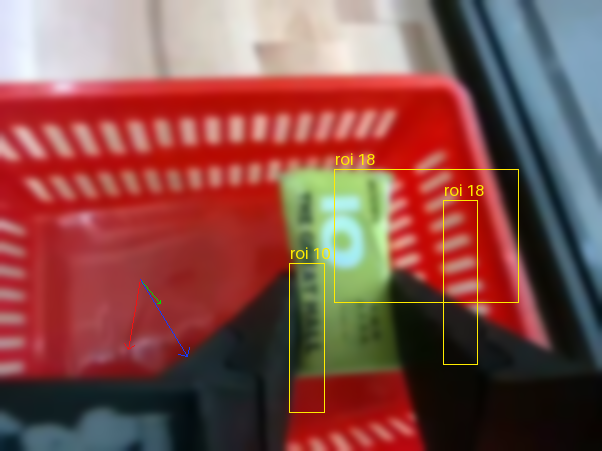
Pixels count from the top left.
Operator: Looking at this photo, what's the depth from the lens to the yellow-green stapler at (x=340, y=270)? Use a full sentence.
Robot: From the lens, the yellow-green stapler at (x=340, y=270) is about 4.1 inches away.
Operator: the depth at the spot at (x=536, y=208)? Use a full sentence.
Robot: The range from the camera to the spot at (x=536, y=208) is 6.8 inches.
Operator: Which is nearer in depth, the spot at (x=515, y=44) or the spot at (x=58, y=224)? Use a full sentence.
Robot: Looking at the spot at (x=515, y=44) and the spot at (x=58, y=224), what sits nearer the lens is the spot at (x=58, y=224).
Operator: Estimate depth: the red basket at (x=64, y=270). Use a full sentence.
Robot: In camera coordinates, the red basket at (x=64, y=270) has a depth of 5.5 inches.
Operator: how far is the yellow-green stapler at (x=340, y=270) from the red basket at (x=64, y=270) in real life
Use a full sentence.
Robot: Measured in 3D, the distance from the red basket at (x=64, y=270) to the yellow-green stapler at (x=340, y=270) is 3.9 inches.
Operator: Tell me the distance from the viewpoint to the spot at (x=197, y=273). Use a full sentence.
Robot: The distance between the camera and the spot at (x=197, y=273) comes out to 5.9 inches.
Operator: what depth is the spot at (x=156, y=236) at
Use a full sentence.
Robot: The estimated depth of the spot at (x=156, y=236) from the camera is 5.9 inches.
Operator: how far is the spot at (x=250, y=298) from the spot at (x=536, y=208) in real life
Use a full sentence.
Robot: The segment joining the spot at (x=536, y=208) and the spot at (x=250, y=298) has a length of 5.0 inches.
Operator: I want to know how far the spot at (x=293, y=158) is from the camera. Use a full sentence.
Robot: The depth of the spot at (x=293, y=158) is 5.7 inches.
